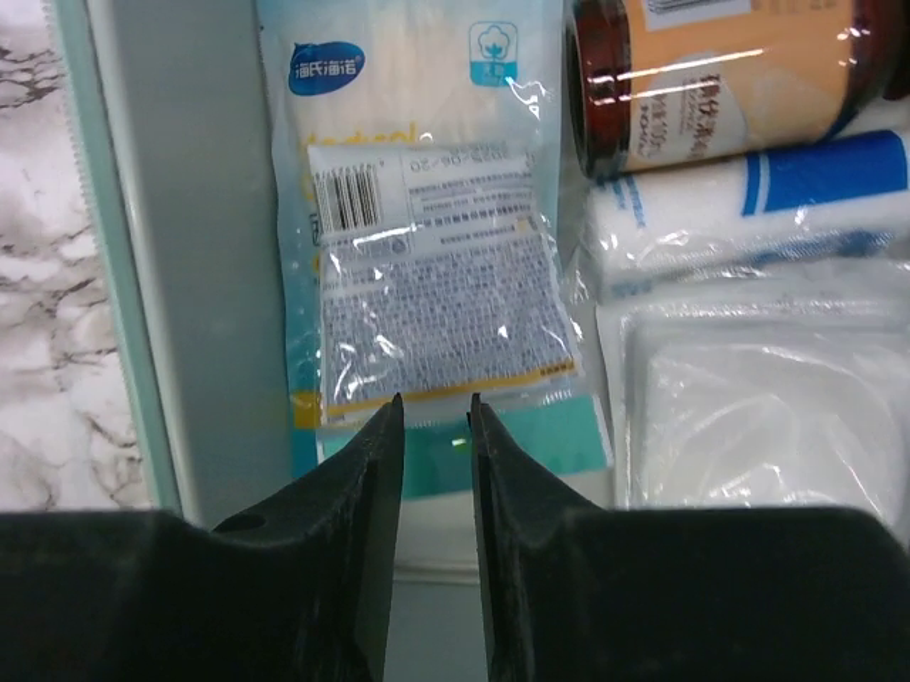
* **sensor-to-white gauze roll at (835, 198) distance:** 14.1 cm
* **lateral correction for the gauze pack at (361, 71):** Left
* **side shift to align with the white gauze roll at (835, 198):** Right 10.3 cm
* **camera range to the gauze pack at (361, 71):** 16.2 cm
